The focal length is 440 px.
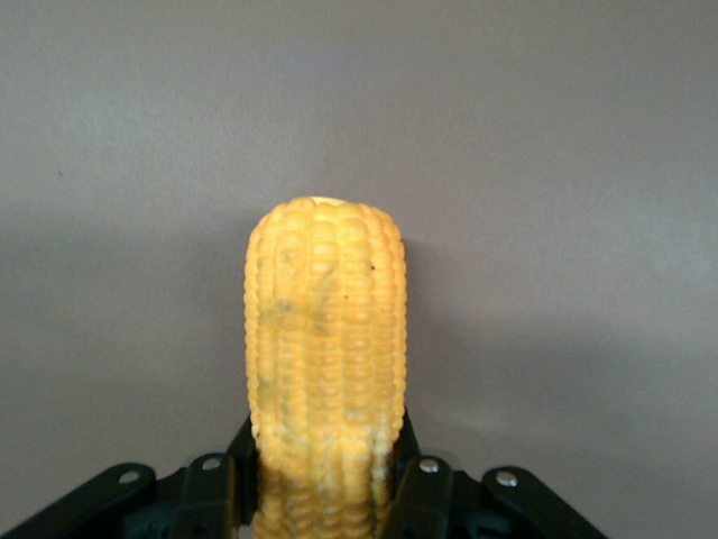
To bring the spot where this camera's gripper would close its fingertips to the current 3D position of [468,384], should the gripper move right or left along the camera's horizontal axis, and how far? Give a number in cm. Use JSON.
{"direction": "right", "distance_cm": 5.2}

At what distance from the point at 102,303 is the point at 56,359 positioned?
30mm

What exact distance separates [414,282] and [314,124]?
0.07m

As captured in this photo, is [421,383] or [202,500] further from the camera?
[421,383]

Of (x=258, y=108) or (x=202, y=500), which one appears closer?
(x=202, y=500)

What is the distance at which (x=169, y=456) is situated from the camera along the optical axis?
0.563 ft

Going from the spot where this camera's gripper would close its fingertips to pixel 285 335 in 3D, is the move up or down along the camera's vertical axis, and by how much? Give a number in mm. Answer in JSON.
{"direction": "up", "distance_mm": 42}

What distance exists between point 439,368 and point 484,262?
1.75 inches

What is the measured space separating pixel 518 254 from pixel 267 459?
11.4cm

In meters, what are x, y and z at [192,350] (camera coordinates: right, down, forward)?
(-0.066, 0.031, 0.169)

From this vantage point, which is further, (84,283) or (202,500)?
(84,283)

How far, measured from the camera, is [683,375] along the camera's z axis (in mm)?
167

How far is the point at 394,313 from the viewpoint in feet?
0.41

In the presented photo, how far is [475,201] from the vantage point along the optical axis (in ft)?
0.54

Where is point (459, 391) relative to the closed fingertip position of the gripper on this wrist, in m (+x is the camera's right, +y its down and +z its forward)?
(0.049, -0.013, 0.005)

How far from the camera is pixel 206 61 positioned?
16.4cm

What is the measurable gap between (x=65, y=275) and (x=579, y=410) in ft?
0.68

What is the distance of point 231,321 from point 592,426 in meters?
0.15

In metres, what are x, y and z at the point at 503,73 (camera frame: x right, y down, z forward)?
(0.053, -0.074, 0.163)

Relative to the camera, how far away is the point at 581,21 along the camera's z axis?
0.16 metres

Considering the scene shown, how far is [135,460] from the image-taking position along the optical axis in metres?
0.17

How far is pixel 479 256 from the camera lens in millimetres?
166

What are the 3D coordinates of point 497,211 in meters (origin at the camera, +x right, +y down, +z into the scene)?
(0.052, -0.023, 0.165)

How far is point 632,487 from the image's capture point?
0.556 feet

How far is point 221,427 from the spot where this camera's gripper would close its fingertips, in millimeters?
45
